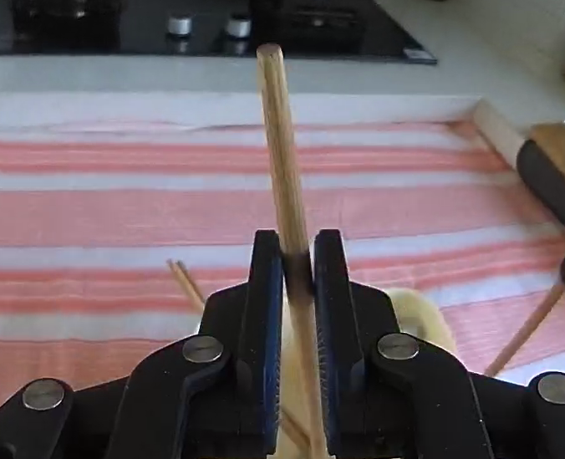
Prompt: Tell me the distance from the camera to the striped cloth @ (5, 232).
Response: 46.2 cm.

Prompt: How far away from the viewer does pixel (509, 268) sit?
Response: 55.5 cm.

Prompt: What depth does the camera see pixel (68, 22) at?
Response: 66.9 cm.

